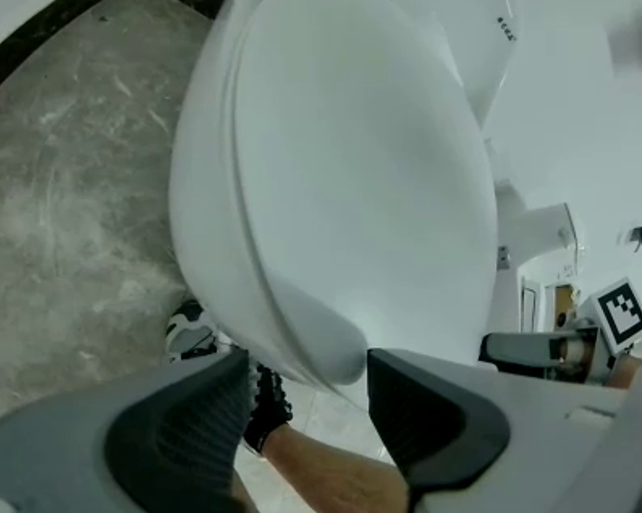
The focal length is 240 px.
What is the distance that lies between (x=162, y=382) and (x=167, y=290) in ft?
1.490

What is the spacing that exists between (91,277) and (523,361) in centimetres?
64.0

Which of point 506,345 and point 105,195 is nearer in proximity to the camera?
point 506,345

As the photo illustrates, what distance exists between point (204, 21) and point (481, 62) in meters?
0.761

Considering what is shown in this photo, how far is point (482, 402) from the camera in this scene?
0.160ft

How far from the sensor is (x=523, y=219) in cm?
79.8

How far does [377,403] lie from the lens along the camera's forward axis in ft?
0.294

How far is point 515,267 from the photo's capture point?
2.542 feet

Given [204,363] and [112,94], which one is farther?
[112,94]

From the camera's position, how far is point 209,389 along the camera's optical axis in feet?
0.227

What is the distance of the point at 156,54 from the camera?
419 mm

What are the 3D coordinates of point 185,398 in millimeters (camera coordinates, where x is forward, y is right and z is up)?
(58, -37, -40)

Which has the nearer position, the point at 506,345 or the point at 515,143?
the point at 506,345

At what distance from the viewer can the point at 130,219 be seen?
15.58 inches

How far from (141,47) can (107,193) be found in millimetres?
406

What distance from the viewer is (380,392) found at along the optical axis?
0.087m

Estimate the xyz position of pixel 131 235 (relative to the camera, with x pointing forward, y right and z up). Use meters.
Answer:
(0.397, -0.366, 0.035)
